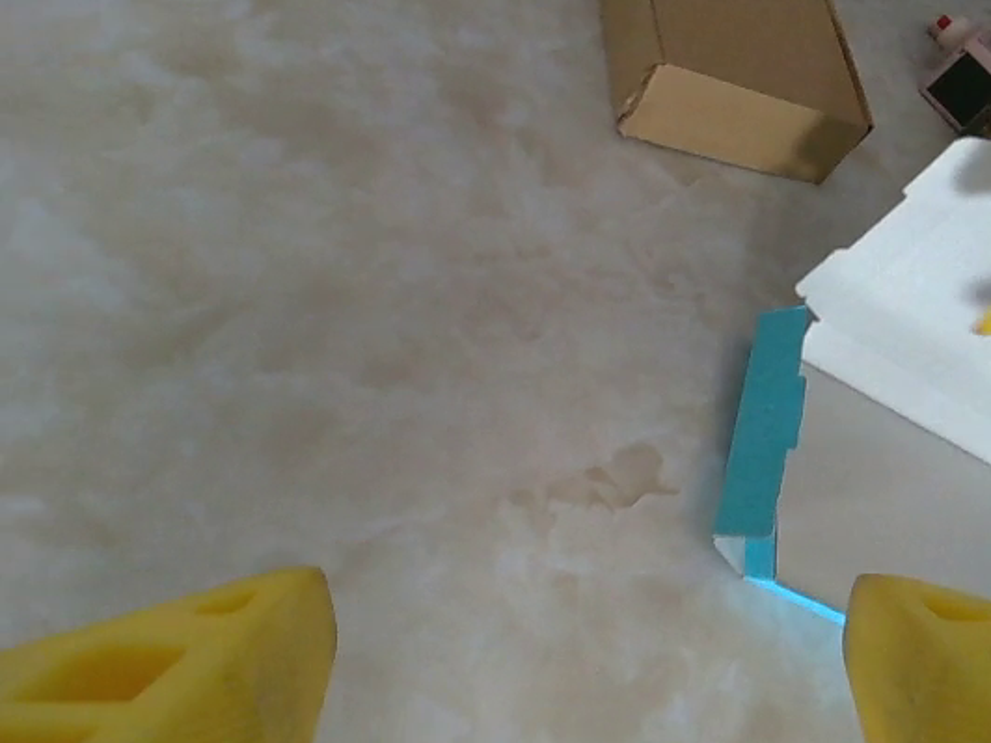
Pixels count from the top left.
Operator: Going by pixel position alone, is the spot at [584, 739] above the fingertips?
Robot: No.
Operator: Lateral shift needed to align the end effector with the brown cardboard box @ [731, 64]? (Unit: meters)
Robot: Right: 0.079 m.
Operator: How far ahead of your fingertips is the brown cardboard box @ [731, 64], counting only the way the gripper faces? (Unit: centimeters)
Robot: 36.6 cm.
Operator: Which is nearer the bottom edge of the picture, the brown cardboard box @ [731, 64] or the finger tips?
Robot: The finger tips.
